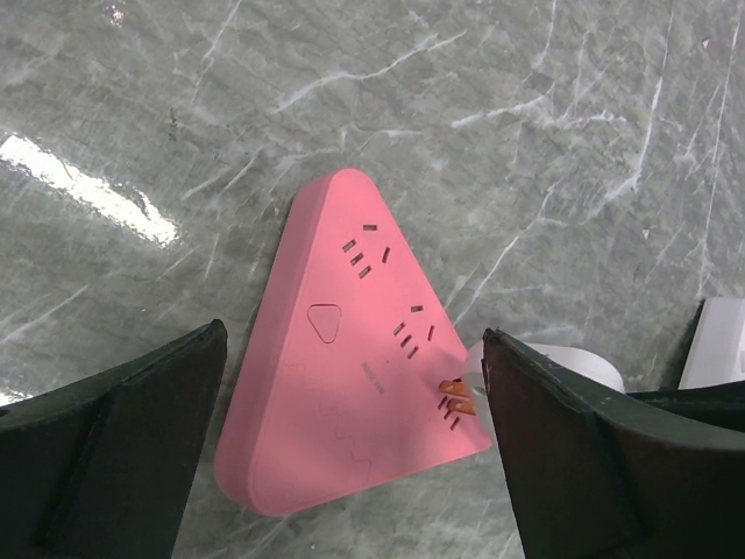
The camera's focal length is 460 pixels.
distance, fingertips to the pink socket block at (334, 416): 39 mm
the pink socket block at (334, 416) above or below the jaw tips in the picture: below
